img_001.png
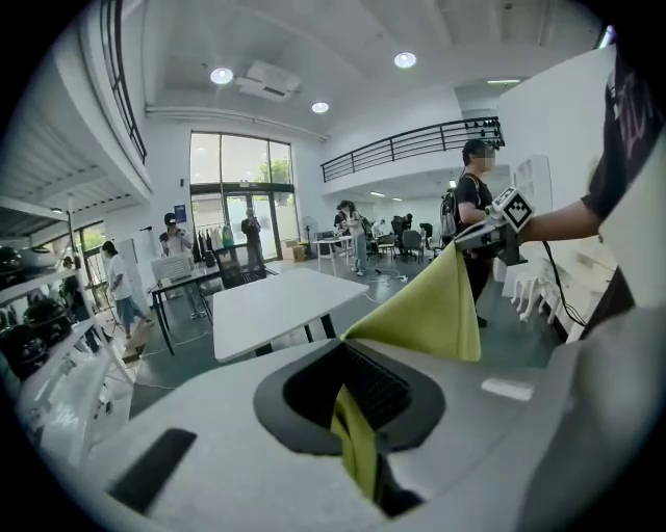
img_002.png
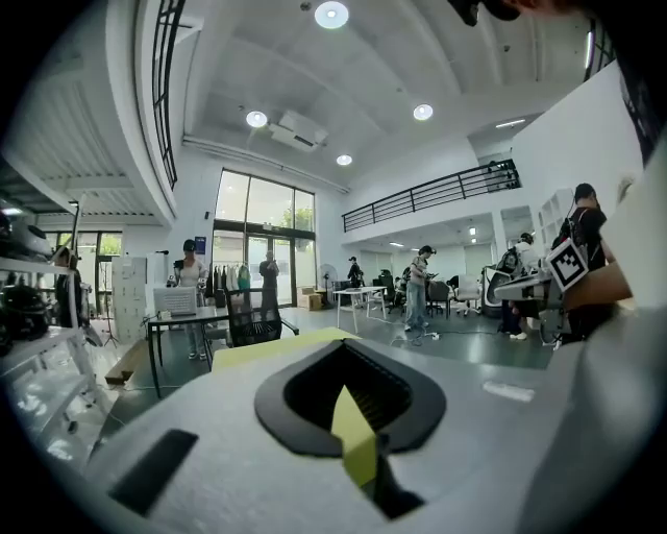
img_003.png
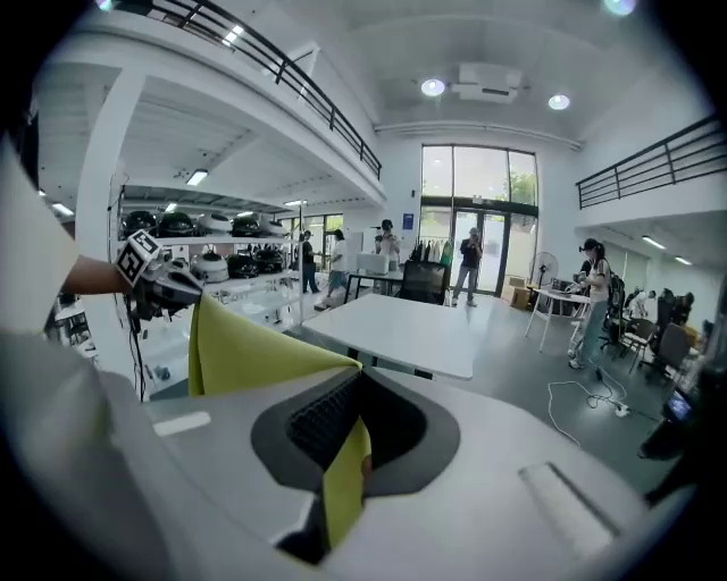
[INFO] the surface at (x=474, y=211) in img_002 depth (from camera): 10.3 feet
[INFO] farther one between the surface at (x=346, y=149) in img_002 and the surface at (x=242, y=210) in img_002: The surface at (x=346, y=149) in img_002
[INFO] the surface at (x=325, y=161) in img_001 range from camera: 18.7 feet
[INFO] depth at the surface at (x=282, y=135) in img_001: 14.7 feet
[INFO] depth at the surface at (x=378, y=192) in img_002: 17.5 feet
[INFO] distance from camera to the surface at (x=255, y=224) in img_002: 14.3 feet
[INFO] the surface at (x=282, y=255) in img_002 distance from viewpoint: 16.3 feet
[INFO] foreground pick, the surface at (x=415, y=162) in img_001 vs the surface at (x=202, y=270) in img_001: The surface at (x=202, y=270) in img_001
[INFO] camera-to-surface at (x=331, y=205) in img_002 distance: 20.5 feet
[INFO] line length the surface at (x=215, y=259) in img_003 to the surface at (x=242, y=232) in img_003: 1.3 feet
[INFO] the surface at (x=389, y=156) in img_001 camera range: 13.4 feet
